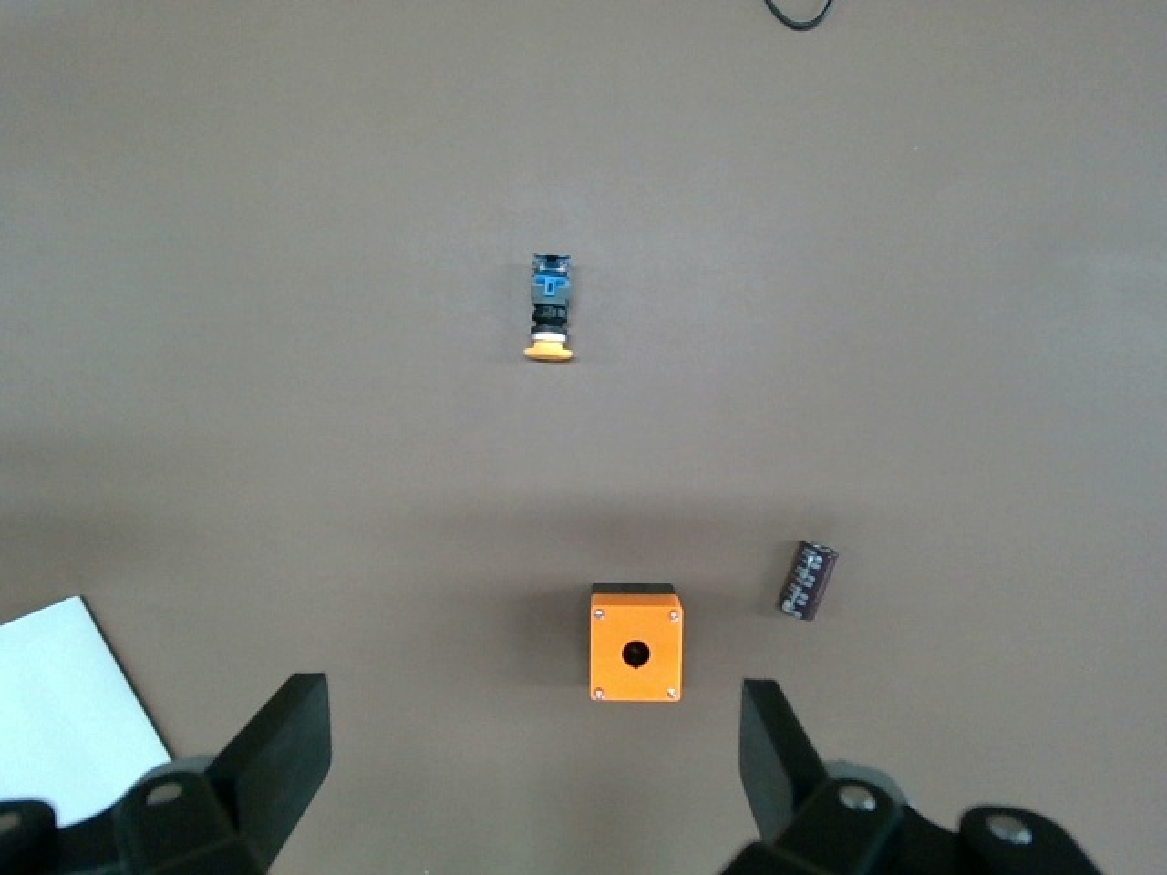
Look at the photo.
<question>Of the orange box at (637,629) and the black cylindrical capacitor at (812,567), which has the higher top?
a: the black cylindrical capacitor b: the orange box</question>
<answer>b</answer>
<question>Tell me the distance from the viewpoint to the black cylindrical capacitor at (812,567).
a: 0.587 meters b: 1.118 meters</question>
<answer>a</answer>
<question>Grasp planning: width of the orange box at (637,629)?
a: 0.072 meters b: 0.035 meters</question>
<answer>a</answer>
